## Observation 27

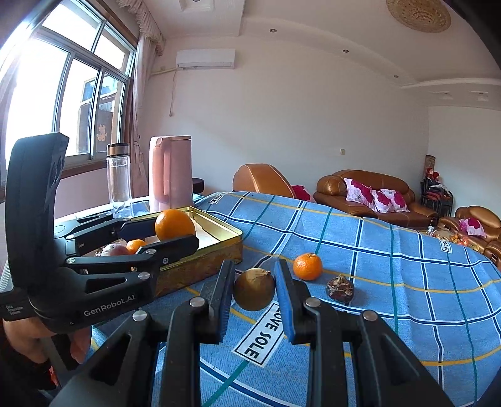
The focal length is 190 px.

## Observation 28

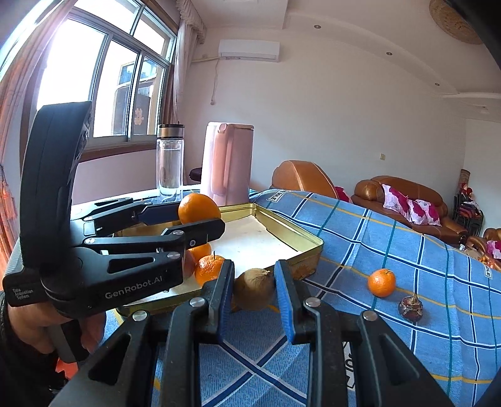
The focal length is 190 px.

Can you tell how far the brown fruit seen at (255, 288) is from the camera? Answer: I'd say 10.8 centimetres.
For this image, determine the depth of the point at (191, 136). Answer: Depth: 238.7 centimetres.
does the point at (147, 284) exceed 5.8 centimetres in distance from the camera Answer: Yes
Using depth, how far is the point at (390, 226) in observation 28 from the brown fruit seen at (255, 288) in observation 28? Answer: roughly 38.6 centimetres
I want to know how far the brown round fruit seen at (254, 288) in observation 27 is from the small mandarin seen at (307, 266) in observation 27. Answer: About 18.6 centimetres, straight-line.
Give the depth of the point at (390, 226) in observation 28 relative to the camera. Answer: Maybe 34.6 centimetres.
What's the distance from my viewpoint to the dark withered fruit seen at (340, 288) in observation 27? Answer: Approximately 22.6 centimetres.
